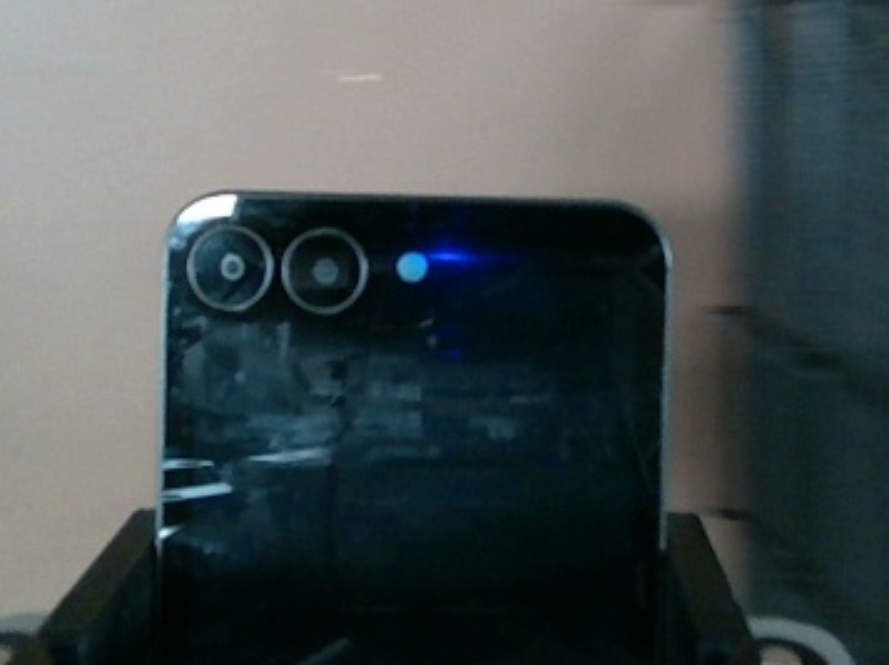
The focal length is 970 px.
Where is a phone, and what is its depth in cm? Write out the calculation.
Location: (412, 464)
Opposite edges: (162, 477), (662, 493)
Apparent span = √((662 - 162)² + (493 - 477)²) = 500 px
True span ≈ 7.2 cm
Distance = focal length · true span / apparent span = 970 · 7.2 / 500 = 14.0 cm
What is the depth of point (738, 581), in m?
0.39
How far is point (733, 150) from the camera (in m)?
0.40
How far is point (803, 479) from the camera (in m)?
0.34
